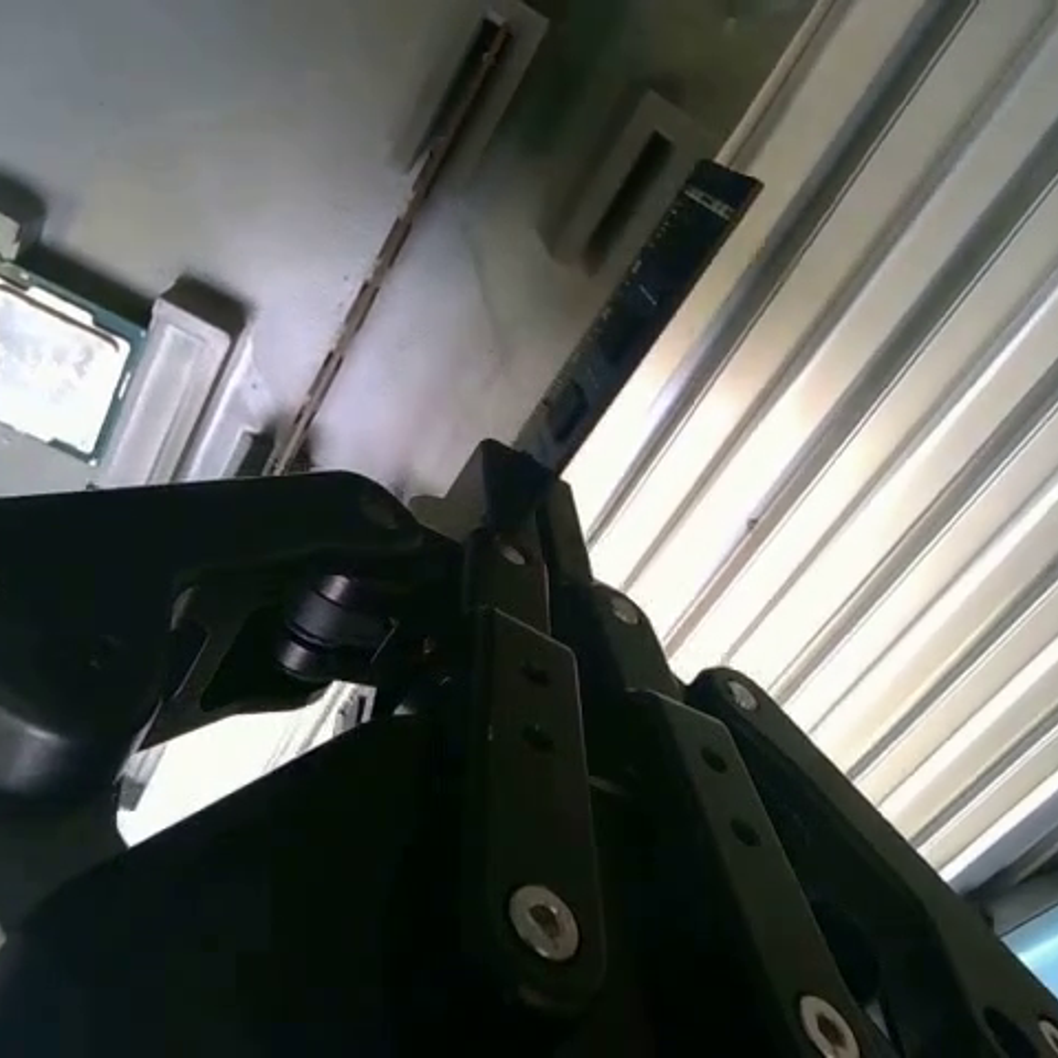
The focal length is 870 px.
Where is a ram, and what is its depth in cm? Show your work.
Position in the image: (642, 285)
Endpoints: (534, 457), (733, 171)
Apparent size = sqrt((733 - 534)**2 + (457 - 171)**2) = 348 px
Real size ~ 5.4 cm
Distance = focal length * real size / apparent size = 870 * 5.4 / 348 = 13.5 cm
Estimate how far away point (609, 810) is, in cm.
8.7
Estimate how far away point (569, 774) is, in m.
0.079
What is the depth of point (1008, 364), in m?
0.210
